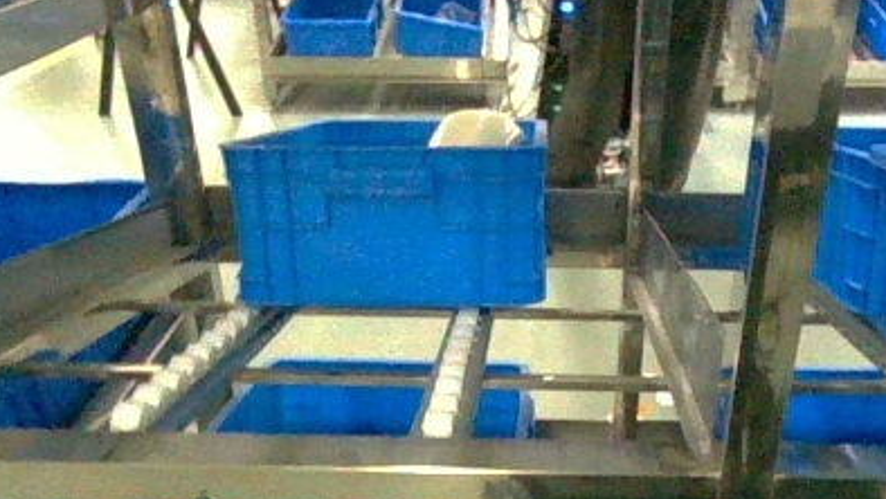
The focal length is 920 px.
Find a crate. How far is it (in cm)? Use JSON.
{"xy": [358, 216], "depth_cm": 87.7}
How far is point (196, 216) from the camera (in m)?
1.247
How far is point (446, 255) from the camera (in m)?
0.892
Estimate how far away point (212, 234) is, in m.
1.276
